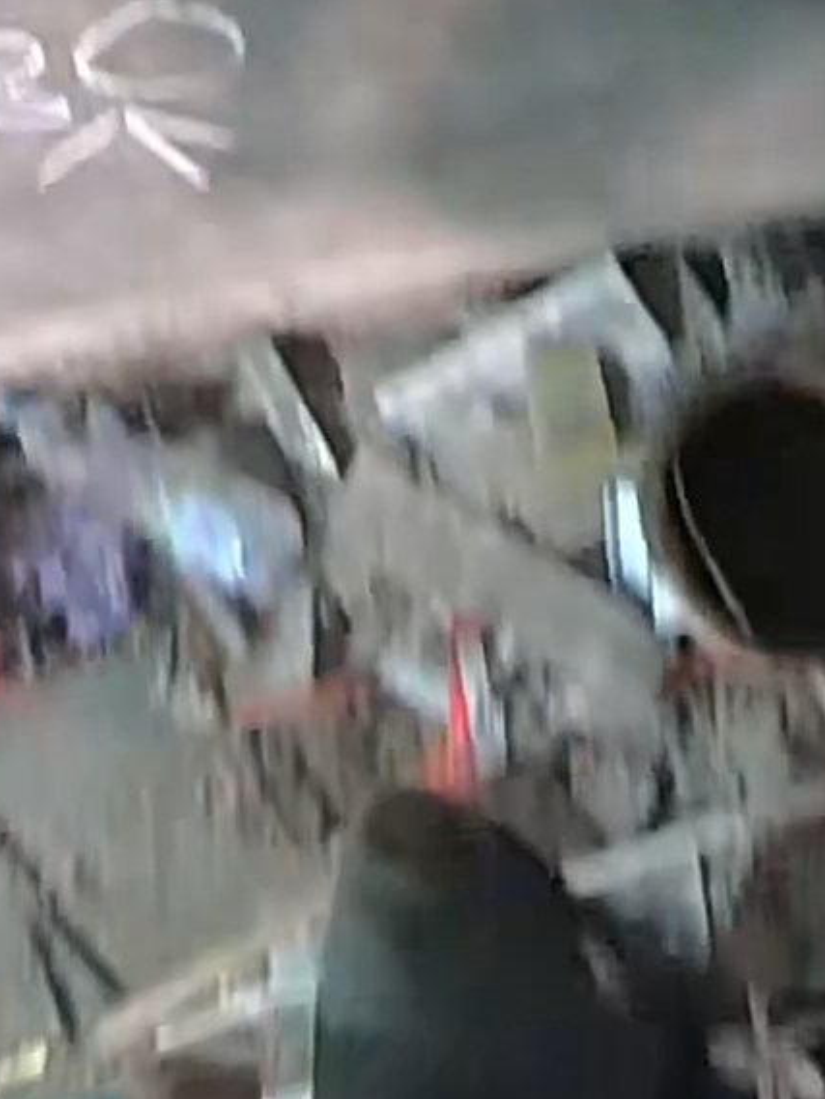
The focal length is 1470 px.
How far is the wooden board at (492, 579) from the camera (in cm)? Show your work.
Endpoints: (325, 513), (649, 711)
Physical span: about 34.2 cm
Apparent span = sqrt((649 - 325)^2 + (711 - 513)^2) = 380 px
Depth = focal length * physical span / apparent span = 1470 * 34.2 / 380 = 132.3 cm
